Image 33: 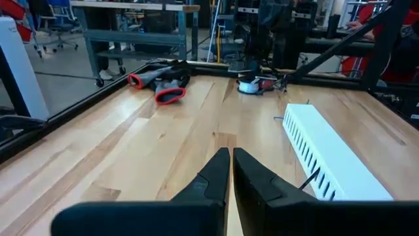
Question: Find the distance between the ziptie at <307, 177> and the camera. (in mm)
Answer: About 308 millimetres.

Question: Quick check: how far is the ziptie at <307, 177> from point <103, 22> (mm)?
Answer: About 3018 millimetres.

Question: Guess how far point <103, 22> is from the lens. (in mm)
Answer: About 2602 millimetres.

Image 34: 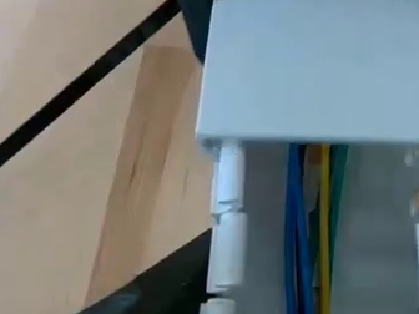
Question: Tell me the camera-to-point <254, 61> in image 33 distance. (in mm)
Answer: About 690 millimetres.

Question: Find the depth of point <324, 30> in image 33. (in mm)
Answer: About 1139 millimetres.

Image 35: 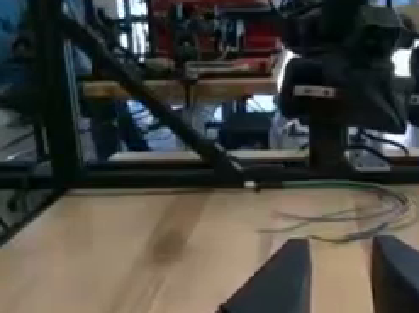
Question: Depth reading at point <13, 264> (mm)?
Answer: About 588 millimetres.

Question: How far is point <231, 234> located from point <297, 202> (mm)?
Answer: About 123 millimetres.

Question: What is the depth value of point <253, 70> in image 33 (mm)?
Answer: About 676 millimetres.

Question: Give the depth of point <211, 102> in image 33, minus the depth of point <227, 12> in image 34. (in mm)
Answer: 408 millimetres.

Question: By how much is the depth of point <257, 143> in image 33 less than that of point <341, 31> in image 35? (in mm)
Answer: 206 millimetres.

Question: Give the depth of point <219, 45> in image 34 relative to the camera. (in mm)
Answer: About 86 millimetres.

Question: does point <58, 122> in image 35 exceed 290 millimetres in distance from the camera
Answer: Yes.

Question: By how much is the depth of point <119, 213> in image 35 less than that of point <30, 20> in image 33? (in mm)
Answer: 2618 millimetres.

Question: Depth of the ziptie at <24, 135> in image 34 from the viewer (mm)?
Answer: About 156 millimetres.

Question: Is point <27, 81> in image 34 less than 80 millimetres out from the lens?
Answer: No.

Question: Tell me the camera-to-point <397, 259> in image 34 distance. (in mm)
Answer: About 104 millimetres.

